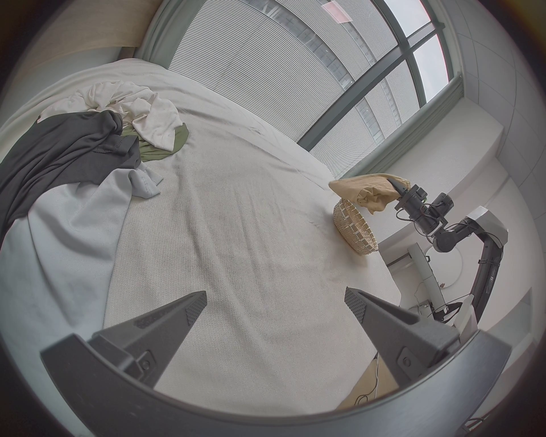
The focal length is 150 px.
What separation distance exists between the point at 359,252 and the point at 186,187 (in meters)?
0.608

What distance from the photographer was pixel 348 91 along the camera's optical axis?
3.316ft

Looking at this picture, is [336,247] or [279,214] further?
[336,247]

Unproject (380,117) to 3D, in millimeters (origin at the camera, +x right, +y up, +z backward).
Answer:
(1175, 1098, -1171)

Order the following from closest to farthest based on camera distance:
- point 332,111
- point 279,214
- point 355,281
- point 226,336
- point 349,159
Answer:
point 226,336, point 279,214, point 355,281, point 332,111, point 349,159

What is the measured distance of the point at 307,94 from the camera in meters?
1.025

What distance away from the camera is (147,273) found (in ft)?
0.429

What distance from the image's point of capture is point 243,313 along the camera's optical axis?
0.177 metres

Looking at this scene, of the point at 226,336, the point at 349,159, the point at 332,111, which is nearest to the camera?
the point at 226,336

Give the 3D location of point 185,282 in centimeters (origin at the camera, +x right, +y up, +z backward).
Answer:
(-10.6, -7.8, -15.4)

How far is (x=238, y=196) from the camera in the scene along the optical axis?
309mm

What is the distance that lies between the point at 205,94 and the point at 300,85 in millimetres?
827

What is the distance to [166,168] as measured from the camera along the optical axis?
22.5 cm

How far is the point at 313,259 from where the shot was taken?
34.9 cm

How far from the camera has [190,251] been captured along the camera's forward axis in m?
0.182

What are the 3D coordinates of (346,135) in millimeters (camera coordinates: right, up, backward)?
(780, 875, -1323)

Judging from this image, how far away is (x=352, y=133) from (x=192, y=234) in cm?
174.5

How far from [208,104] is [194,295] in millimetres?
722

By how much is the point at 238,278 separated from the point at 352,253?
47.6 centimetres

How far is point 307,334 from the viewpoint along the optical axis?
0.211 meters

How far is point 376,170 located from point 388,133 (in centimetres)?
49.2

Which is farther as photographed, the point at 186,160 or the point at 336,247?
the point at 336,247
